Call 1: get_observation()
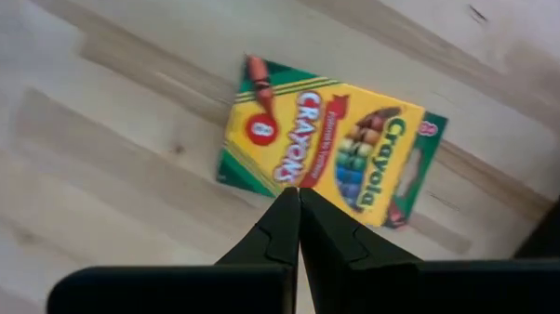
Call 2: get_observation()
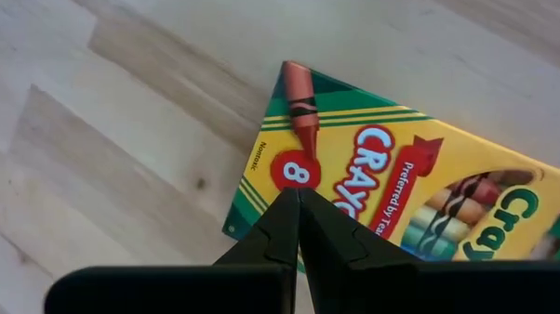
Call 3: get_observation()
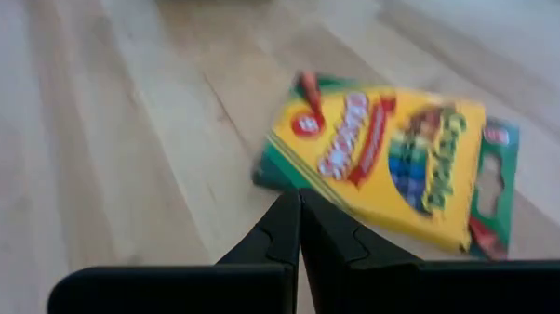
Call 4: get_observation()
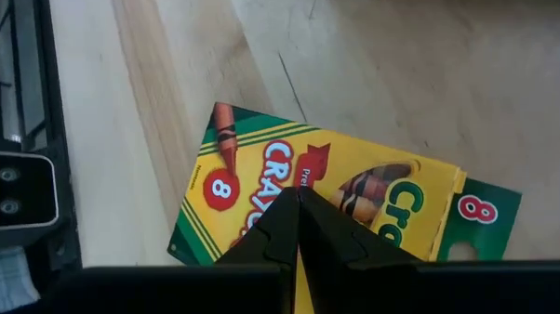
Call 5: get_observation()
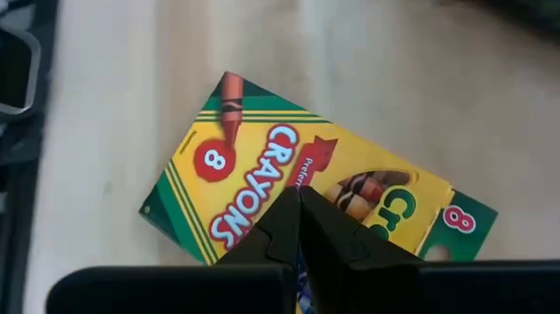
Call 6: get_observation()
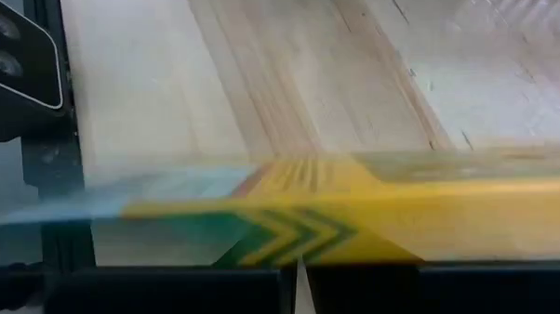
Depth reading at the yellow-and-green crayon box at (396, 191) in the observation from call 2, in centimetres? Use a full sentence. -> The distance from the camera to the yellow-and-green crayon box at (396, 191) in the observation from call 2 is 10.7 cm.
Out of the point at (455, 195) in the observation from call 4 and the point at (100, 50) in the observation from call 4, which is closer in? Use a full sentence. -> Depth-wise, of the point at (455, 195) in the observation from call 4 and the point at (100, 50) in the observation from call 4, the nearer is the point at (455, 195) in the observation from call 4.
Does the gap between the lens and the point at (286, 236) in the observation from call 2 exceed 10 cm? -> no
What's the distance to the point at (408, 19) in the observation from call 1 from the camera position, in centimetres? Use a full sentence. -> The estimated depth of the point at (408, 19) in the observation from call 1 from the camera is 15.7 cm.
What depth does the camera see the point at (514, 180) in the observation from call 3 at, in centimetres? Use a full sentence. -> The point at (514, 180) in the observation from call 3 is at a depth of 13.7 cm.
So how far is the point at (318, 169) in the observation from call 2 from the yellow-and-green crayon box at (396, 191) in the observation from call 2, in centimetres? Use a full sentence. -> The direct distance between the point at (318, 169) in the observation from call 2 and the yellow-and-green crayon box at (396, 191) in the observation from call 2 works out to 2.8 cm.
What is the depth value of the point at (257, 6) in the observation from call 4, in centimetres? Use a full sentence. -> The depth at the point at (257, 6) in the observation from call 4 is 11.4 cm.
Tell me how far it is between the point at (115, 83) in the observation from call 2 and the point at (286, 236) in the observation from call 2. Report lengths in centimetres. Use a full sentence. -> Measured point to point, the point at (115, 83) in the observation from call 2 and the point at (286, 236) in the observation from call 2 are 10.8 cm apart.
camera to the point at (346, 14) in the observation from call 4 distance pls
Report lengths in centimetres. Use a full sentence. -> The distance from the camera to the point at (346, 14) in the observation from call 4 is 9.8 cm.
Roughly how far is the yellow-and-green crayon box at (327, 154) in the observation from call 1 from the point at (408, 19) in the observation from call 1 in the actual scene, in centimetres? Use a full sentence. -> Measured point to point, the yellow-and-green crayon box at (327, 154) in the observation from call 1 and the point at (408, 19) in the observation from call 1 are 8.1 cm apart.
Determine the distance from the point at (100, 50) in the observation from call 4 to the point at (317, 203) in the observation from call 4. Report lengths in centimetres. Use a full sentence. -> Between the point at (100, 50) in the observation from call 4 and the point at (317, 203) in the observation from call 4, the distance is 13.2 cm.
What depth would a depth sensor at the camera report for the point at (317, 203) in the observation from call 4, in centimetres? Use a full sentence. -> In camera coordinates, the point at (317, 203) in the observation from call 4 has a depth of 9.2 cm.
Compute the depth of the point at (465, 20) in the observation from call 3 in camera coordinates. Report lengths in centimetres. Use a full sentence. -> The distance from the camera to the point at (465, 20) in the observation from call 3 is 18.7 cm.
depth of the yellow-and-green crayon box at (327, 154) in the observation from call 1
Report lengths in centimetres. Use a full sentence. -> The yellow-and-green crayon box at (327, 154) in the observation from call 1 is at a depth of 16.5 cm.
